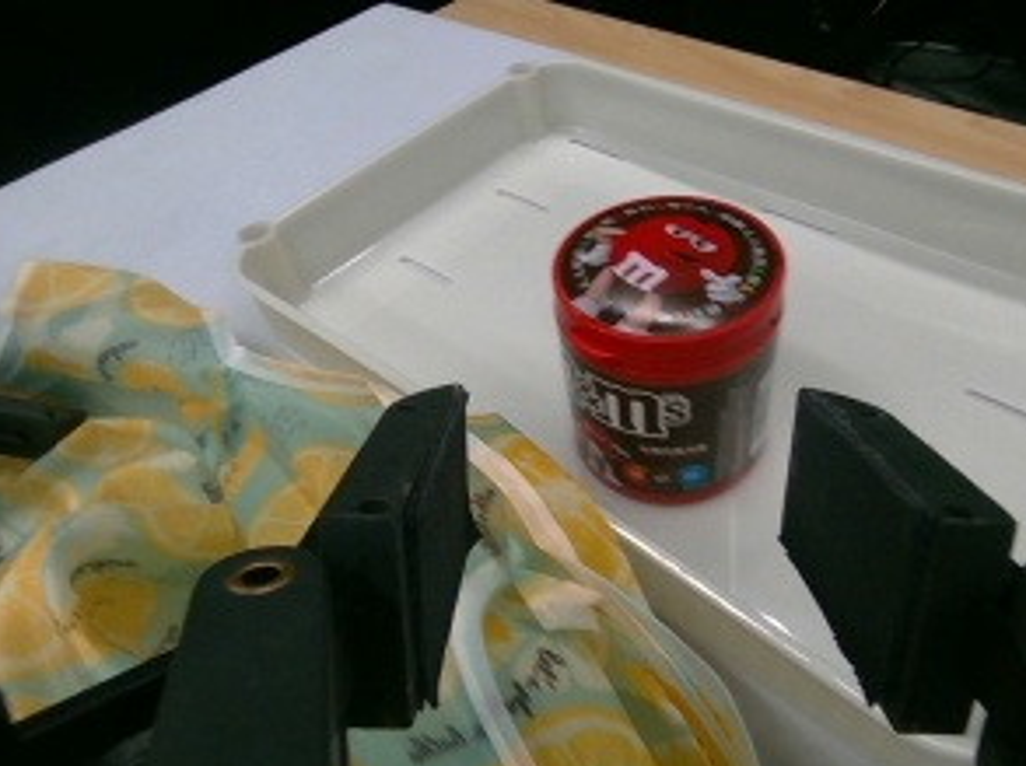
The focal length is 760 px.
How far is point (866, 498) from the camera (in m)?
0.084
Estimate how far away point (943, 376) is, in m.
0.267
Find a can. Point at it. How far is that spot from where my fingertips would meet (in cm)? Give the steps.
Where the fingertips would meet: pixel (622, 477), depth ~ 11.2 cm
Can: pixel (670, 344), depth ~ 19.1 cm
Ahead = object depth - fingertip depth = 19.1 - 11.2 = 7.9 cm
Right of the fingertips ~ 1.9 cm
Down from the fingertips ~ -2.8 cm
Distance = sqrt(ahead**2 + right**2 + down**2) = sqrt(7.9**2 + 1.9**2 + (-2.8)**2) = 8.6 cm
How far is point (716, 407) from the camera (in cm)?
21.0
